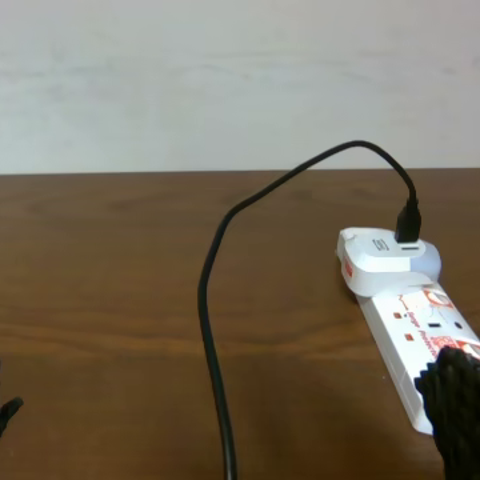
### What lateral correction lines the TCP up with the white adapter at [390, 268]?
0.142 meters to the right

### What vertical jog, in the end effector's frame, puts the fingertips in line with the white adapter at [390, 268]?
0.086 meters down

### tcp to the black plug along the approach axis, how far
0.237 meters

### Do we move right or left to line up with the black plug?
right

